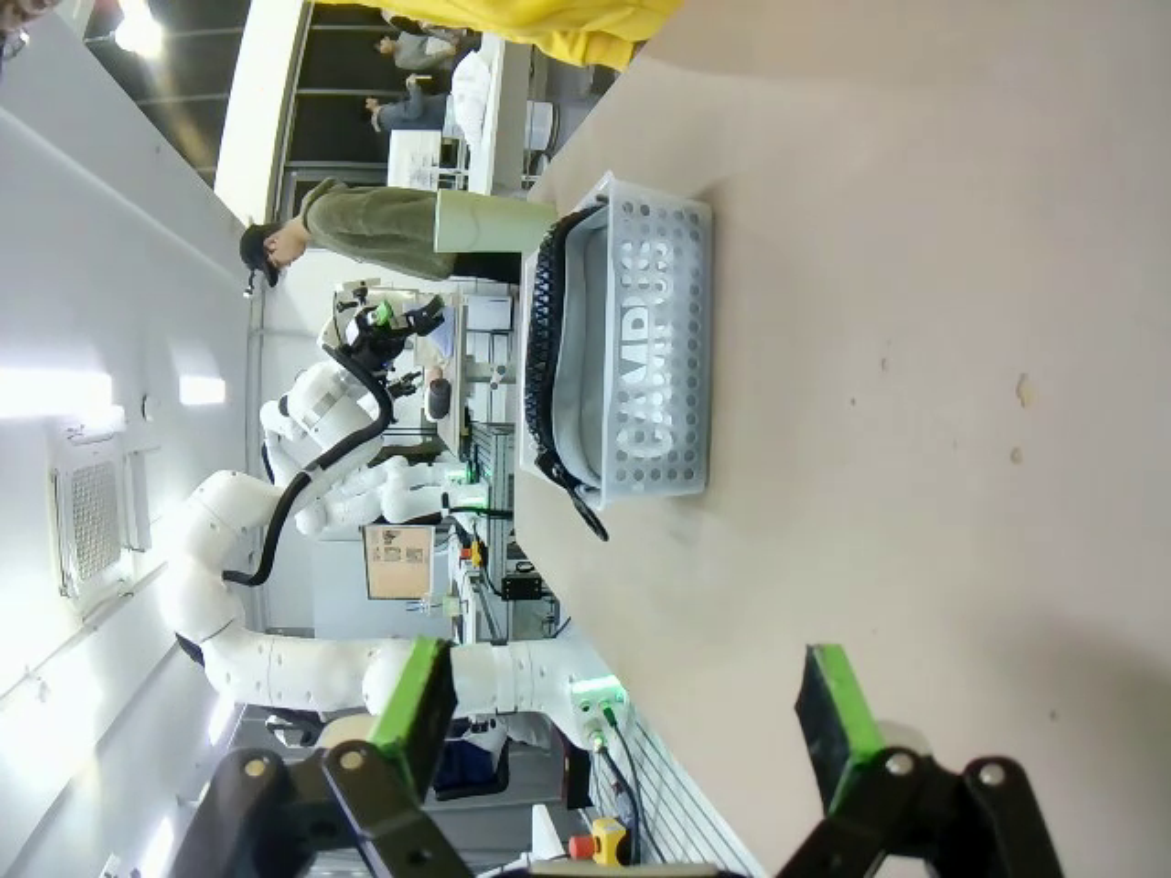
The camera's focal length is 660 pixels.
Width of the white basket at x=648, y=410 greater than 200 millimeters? nope
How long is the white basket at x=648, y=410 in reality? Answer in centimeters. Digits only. 20
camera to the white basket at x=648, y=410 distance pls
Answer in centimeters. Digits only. 43
